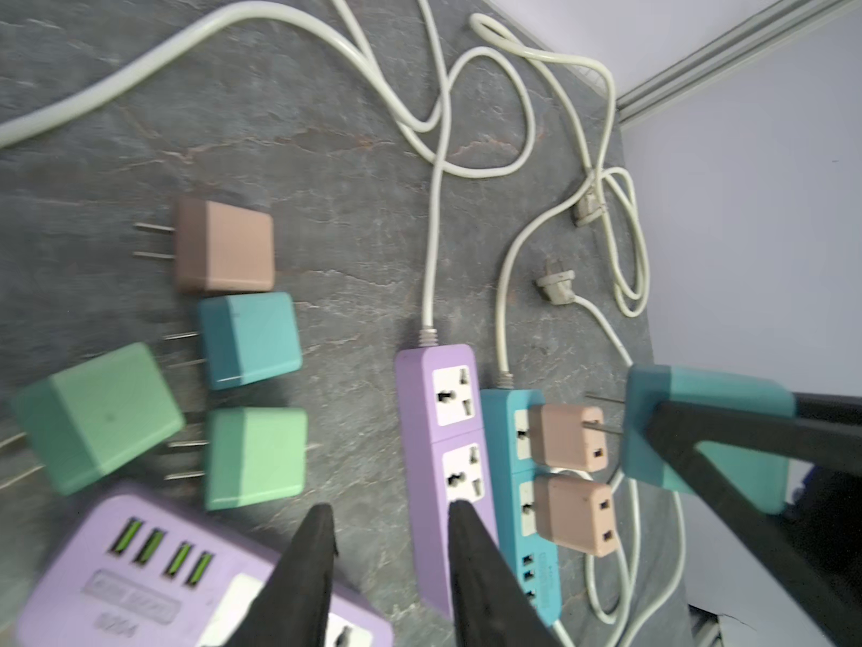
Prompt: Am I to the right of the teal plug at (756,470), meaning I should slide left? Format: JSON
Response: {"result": false}

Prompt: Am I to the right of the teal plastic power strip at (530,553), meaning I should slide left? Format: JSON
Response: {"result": false}

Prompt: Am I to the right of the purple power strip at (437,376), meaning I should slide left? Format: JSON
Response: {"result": false}

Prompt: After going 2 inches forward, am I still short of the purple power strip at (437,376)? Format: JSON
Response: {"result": true}

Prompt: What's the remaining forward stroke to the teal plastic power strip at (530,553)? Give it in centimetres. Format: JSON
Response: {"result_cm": 10.1}

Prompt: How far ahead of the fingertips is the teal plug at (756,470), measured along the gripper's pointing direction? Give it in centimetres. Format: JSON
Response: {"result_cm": 2.3}

